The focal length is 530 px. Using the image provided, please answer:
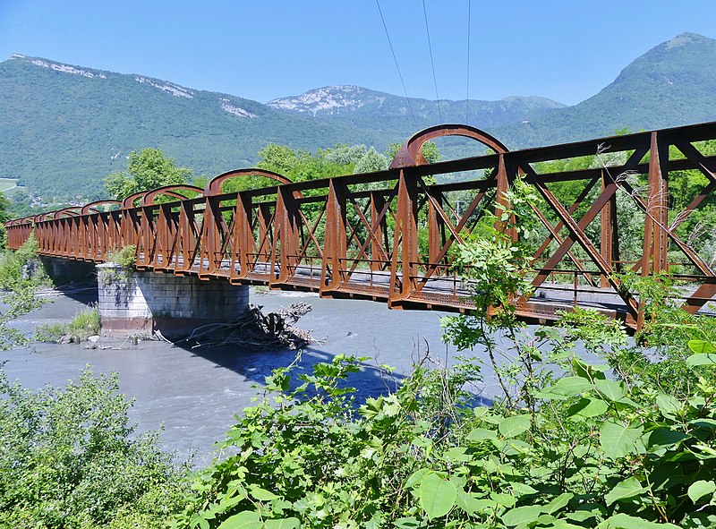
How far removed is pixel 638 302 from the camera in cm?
734

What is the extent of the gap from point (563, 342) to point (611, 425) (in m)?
2.59

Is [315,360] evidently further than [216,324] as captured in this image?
No

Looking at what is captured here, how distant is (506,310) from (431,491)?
119 inches

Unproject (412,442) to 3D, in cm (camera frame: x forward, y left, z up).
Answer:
(292, -30, -99)

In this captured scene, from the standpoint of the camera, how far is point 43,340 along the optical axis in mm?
26469

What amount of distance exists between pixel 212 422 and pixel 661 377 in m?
13.7

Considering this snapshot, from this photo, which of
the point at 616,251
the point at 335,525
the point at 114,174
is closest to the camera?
the point at 335,525

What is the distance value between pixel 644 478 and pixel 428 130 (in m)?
9.95

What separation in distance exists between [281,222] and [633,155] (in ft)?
34.4

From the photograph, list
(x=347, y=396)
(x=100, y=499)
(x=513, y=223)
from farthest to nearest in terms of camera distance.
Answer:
(x=347, y=396) > (x=100, y=499) > (x=513, y=223)

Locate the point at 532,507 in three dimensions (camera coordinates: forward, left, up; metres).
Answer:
(1.91, -0.63, -0.88)

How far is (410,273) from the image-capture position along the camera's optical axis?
12.0m

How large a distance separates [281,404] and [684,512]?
7.78ft

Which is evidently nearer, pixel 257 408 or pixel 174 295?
pixel 257 408

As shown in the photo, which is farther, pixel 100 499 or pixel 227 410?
pixel 227 410

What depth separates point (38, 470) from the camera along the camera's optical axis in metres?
8.06

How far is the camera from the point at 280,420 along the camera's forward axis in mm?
3479

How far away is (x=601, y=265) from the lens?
770 centimetres

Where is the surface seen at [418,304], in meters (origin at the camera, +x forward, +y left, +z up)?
(11.03, -1.27, -0.85)

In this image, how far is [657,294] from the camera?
524cm

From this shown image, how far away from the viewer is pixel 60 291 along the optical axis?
152ft

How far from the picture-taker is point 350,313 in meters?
34.3
